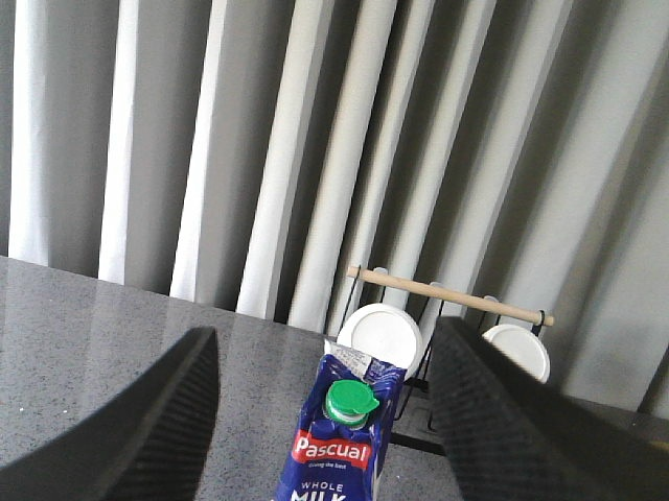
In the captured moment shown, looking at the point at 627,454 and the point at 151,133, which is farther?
the point at 151,133

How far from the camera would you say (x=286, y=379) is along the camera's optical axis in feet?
2.221

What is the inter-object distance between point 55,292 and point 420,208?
541mm

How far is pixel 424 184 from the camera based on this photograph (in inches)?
28.58

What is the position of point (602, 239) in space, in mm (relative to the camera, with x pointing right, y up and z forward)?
(395, -18, 762)

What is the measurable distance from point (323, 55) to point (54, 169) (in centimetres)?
43.4

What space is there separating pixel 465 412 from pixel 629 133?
2.298 ft

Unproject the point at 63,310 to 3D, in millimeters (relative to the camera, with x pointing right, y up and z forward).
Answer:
(-373, -114, 709)

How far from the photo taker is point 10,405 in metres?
0.529

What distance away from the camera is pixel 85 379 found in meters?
0.591

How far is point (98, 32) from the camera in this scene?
0.740 metres

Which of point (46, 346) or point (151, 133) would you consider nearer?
point (46, 346)

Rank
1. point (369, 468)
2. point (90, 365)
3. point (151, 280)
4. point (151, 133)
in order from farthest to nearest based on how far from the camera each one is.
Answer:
point (151, 280), point (151, 133), point (90, 365), point (369, 468)

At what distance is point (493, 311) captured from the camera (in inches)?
24.22

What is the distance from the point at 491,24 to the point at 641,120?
0.237 m

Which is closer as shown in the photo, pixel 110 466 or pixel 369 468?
pixel 110 466

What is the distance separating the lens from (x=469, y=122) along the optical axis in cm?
71.3

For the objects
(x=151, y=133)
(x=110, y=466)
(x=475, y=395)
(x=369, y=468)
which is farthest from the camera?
(x=151, y=133)

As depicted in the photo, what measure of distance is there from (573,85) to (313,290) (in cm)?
46.7

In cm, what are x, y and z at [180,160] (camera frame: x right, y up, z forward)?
(-23.7, 10.3, 78.6)

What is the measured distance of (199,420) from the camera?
98 millimetres

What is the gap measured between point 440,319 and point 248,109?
0.671 meters

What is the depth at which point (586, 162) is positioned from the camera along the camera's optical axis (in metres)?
0.694
